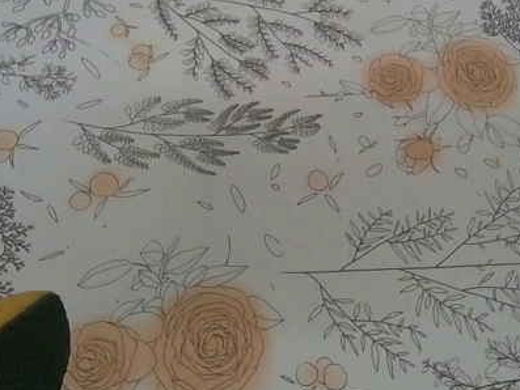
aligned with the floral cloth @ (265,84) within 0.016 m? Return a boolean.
false

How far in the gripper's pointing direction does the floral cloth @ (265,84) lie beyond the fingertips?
Something like 157 mm.

